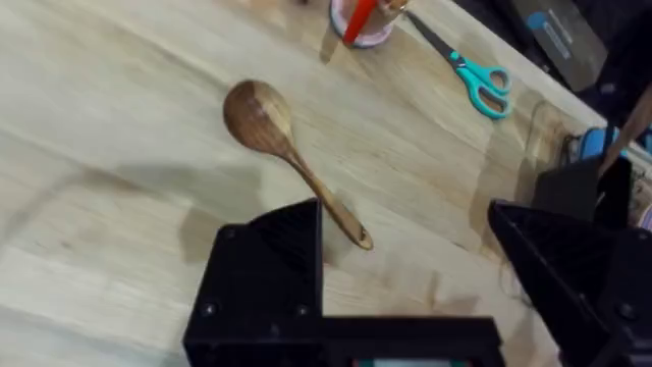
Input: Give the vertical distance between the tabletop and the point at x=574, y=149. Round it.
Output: approx. 2 centimeters
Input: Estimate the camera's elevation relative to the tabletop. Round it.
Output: approx. 40 centimeters
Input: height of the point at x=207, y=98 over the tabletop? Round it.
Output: approx. 0 centimeters
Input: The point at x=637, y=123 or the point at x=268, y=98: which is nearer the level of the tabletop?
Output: the point at x=268, y=98
